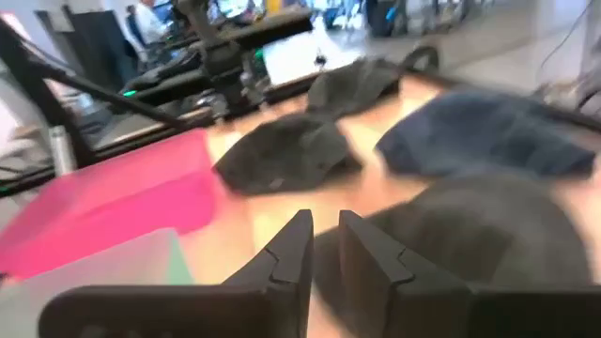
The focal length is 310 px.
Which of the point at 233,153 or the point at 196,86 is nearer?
the point at 233,153

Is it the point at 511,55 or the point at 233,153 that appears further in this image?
the point at 511,55

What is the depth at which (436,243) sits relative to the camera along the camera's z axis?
224mm

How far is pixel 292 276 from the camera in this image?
0.199 feet

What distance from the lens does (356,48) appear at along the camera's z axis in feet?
14.69

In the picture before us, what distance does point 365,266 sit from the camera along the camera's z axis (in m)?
0.08

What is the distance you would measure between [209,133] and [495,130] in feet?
1.75

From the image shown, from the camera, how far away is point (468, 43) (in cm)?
363.0

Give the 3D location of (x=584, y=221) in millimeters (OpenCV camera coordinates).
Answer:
(235, 42, 249)

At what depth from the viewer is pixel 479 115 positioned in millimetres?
351

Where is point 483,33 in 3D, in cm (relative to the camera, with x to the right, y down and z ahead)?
(231.9, -173.0, 381.0)

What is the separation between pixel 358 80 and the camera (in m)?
0.57

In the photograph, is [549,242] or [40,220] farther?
[40,220]

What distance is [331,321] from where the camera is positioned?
23.1 cm

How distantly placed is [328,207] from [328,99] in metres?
0.29

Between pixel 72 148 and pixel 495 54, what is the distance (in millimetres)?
3678

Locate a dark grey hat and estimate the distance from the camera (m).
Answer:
[470, 238], 0.211 m

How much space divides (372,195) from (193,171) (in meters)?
0.32
